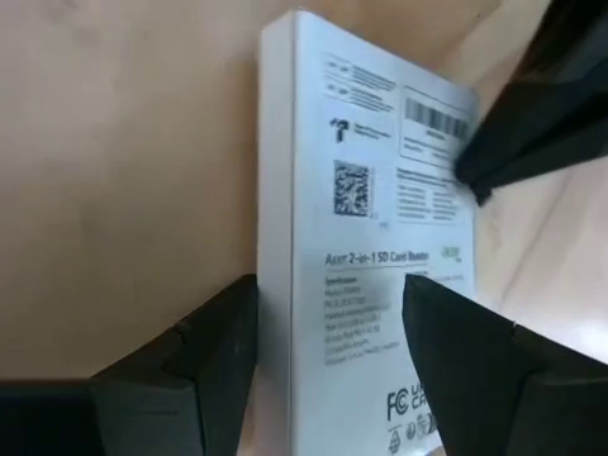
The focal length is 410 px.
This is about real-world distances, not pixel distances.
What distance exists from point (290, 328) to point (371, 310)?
0.026 meters

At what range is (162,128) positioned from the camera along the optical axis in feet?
0.314

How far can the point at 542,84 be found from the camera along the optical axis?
5.14 inches

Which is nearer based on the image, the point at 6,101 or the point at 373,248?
the point at 6,101

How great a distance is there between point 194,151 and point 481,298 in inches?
5.28

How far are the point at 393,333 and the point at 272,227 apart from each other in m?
0.047

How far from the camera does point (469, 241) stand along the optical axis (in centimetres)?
14.3

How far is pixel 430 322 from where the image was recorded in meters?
0.091

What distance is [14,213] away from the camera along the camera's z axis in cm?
7.9

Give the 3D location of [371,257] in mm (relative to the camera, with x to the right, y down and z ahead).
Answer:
(18, 8, 110)

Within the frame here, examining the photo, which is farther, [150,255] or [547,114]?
[547,114]

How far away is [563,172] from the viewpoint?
0.221 meters

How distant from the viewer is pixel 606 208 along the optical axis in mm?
258

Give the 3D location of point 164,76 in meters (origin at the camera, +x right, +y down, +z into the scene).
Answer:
(-0.033, -0.035, 0.096)

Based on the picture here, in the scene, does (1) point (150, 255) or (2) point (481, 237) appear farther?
(2) point (481, 237)

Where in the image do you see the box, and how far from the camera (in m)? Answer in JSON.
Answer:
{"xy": [355, 228], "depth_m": 0.106}

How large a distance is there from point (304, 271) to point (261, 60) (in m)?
0.053

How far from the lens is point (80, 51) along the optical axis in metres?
0.085
